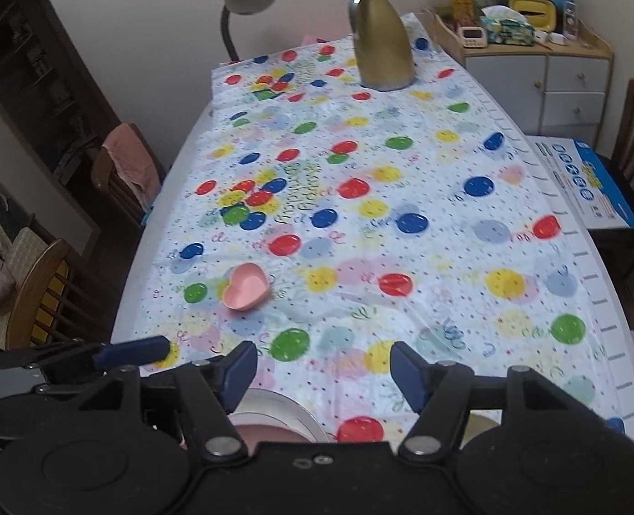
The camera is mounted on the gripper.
What's the camera depth reading for pixel (x=500, y=283) (inches)? Roughly is fine. 15 in
I want to know how far pixel (x=420, y=344) is from the camera. Give it in inches. Roughly is fine. 14 in
What's the length of the vector from pixel (x=500, y=283) to pixel (x=78, y=238) (inches)? Roughly is fine. 94 in
What's the additional depth of pixel (x=380, y=114) compared with pixel (x=277, y=365) (inches)? Roughly is fine. 10 in
What distance separates pixel (x=510, y=238) from the camera (inches)? Roughly is fine. 16 in
From where this photo was taken, how far away is pixel (x=78, y=238) (inches)? Roughly is fine. 75 in
what is distance of pixel (x=585, y=82) to the camera
Give it in inches. Roughly is fine. 29 in
